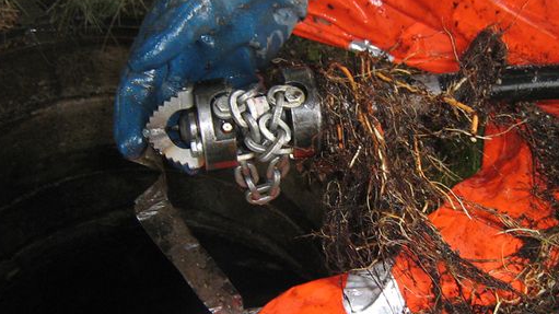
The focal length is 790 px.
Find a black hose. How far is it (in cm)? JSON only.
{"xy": [551, 81], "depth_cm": 64.3}
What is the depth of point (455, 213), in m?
0.69
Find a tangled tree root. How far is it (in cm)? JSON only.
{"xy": [422, 175], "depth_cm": 64.8}
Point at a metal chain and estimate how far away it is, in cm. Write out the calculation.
Pixel: (261, 137)
Edge pixels: (256, 88), (263, 204)
Span in the image = √((263 − 256)² + (204 − 88)²) = 116 px
Actual span ≈ 8.7 cm
Depth = focal length × actual span / span in the image = 790 × 8.7 / 116 = 59.2 cm
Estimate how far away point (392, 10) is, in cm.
87.2
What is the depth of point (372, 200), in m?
0.64
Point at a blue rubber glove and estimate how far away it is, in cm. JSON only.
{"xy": [223, 13], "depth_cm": 61.3}
